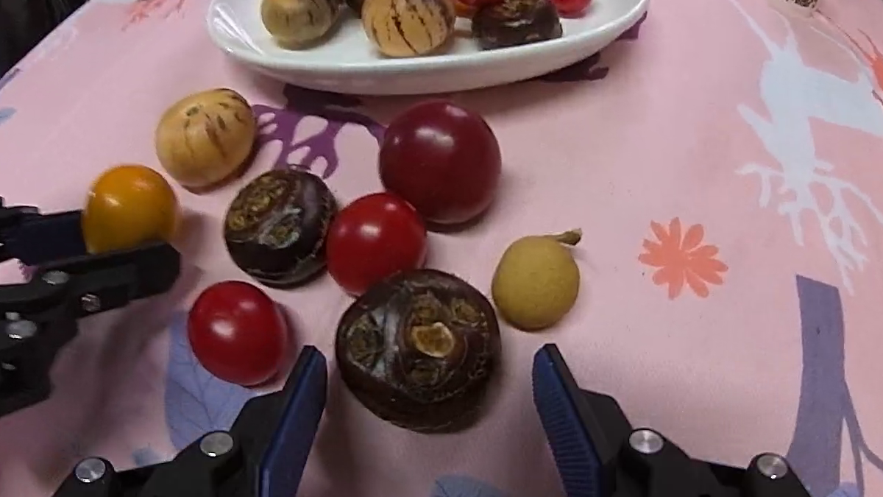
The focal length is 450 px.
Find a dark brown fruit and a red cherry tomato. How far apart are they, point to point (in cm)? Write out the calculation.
Dark brown fruit: pixel (419, 339), depth ≈ 11.1 cm
Red cherry tomato: pixel (378, 233), depth ≈ 12.8 cm
Difference in the image plane ≈ 2.9 cm
Depth difference = 12.8 - 11.1 = 1.7 cm
Distance = √(difference in the image plane² + depth difference²) = √(2.9² + 1.7²) = 3.4 cm
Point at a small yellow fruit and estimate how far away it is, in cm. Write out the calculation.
Pixel: (538, 276)
Edge pixels: (534, 330), (537, 236)
Span in the image = √((537 - 534)² + (330 - 236)²) = 94 px
Physical span ≈ 2.7 cm
Depth = focal length × physical span / span in the image = 450 × 2.7 / 94 = 12.9 cm
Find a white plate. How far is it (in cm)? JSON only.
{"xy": [346, 64], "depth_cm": 15.5}
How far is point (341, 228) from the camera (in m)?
0.130
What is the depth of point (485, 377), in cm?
11.2
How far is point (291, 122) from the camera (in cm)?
19.2
